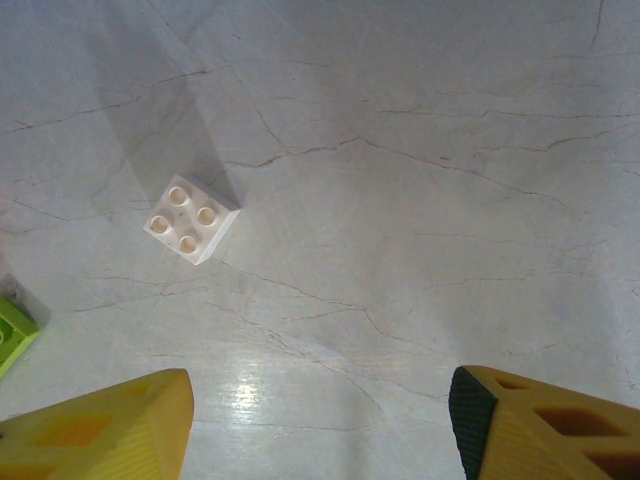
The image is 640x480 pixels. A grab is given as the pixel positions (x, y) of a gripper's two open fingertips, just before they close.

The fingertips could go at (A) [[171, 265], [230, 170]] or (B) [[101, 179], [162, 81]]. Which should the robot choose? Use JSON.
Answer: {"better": "A", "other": "misses"}

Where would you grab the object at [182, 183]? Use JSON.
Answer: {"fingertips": [[151, 186], [242, 247]]}

